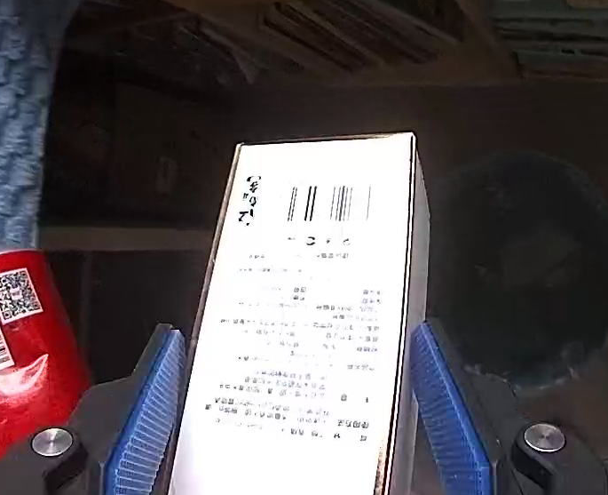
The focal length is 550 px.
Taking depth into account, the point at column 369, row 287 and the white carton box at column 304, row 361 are 20 mm apart.
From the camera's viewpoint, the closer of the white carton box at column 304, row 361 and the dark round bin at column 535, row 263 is the white carton box.
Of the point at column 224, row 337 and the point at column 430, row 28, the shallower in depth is the point at column 224, row 337.
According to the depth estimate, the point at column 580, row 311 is 568 mm from the camera.
